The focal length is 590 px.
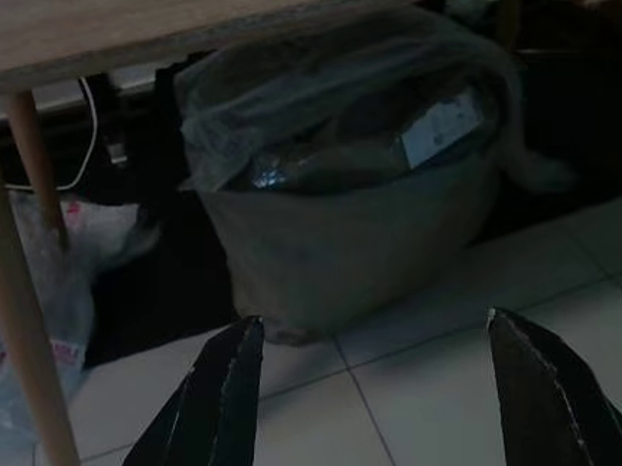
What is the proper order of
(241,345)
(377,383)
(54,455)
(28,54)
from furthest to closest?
(377,383), (54,455), (28,54), (241,345)

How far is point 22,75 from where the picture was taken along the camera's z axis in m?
0.41

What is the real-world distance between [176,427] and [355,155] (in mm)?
722

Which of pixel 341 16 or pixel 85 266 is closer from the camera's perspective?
pixel 341 16

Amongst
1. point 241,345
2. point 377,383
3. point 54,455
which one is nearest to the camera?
point 241,345

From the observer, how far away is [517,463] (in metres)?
0.09

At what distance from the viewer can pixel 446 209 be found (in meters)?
0.88

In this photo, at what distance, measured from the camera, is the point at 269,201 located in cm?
81.9

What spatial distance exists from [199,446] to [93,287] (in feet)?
3.80

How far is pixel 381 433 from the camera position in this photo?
90.4 cm

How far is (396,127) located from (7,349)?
53.7cm

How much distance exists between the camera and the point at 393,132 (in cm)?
79.0

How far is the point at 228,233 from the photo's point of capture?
91.1 cm

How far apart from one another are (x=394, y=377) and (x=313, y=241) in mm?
297

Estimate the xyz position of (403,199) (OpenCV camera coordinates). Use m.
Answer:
(0.128, -0.047, 0.821)

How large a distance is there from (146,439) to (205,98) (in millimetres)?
846

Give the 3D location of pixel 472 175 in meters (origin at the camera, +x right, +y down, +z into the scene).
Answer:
(0.237, -0.085, 0.863)

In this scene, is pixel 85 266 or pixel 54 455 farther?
pixel 85 266

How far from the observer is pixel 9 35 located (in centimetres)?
44.9

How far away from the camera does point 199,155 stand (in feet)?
2.81

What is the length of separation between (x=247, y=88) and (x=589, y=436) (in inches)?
33.36

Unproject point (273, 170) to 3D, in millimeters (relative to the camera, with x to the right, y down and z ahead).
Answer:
(-51, -85, 808)

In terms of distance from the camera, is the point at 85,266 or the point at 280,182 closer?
the point at 280,182
